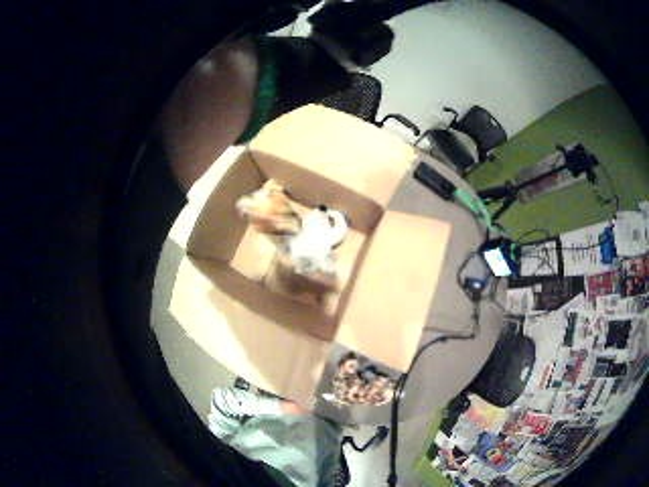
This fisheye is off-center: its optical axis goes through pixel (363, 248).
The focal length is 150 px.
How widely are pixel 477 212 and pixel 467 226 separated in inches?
3.25

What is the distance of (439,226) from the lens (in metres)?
0.19

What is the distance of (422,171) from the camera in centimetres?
44.0

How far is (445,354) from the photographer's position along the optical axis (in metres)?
0.36

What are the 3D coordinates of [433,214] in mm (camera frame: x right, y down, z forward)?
(215, -107, 440)

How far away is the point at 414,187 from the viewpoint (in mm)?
452

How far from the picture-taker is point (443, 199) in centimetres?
46.5

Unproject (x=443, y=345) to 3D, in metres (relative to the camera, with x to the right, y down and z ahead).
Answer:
(0.232, 0.282, 0.363)

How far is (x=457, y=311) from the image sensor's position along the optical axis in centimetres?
38.7

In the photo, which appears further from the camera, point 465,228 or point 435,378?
point 465,228

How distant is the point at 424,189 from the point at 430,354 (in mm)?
499

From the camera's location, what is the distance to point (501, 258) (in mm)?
374

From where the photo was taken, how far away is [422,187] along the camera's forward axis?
1.502ft

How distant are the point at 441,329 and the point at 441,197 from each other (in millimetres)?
411

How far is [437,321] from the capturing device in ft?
1.20

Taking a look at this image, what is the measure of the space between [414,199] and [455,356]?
0.50m

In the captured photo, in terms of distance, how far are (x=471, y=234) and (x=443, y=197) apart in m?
0.16

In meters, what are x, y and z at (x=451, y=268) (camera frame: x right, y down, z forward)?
(0.260, 0.059, 0.412)

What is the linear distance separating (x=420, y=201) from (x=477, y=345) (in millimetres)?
518
